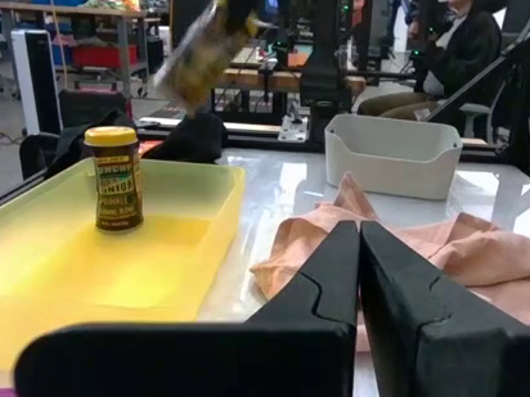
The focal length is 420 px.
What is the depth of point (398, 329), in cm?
7.0
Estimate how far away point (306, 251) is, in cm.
39.6
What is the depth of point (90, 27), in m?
3.938
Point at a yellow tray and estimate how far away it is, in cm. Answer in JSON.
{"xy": [27, 274], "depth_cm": 37.5}
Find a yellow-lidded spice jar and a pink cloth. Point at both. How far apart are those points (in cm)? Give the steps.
Yellow-lidded spice jar: at (109, 140), depth: about 42.1 cm
Pink cloth: at (513, 273), depth: about 41.1 cm
Gap in the image plane: about 42.6 cm
Depth gap = 42.1 - 41.1 = 1.0 cm
Total distance = sqrt(gap in the image plane^2 + depth gap^2) = sqrt(42.6^2 + 1.0^2) = 42.6 cm
